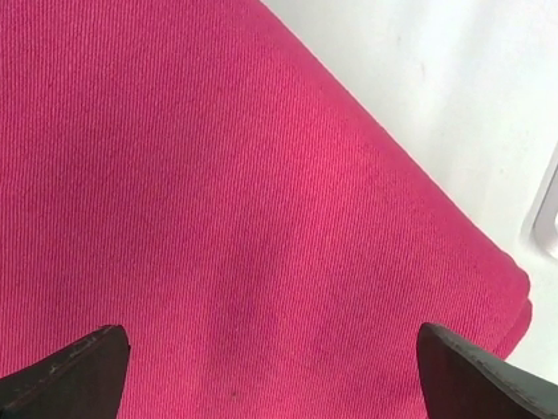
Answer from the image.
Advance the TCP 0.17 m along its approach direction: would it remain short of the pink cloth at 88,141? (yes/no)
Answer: No.
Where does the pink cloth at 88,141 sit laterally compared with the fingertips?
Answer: 0.069 m to the left or so.
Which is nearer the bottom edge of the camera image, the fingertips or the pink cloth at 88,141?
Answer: The fingertips are closer to the bottom edge than the pink cloth at 88,141.
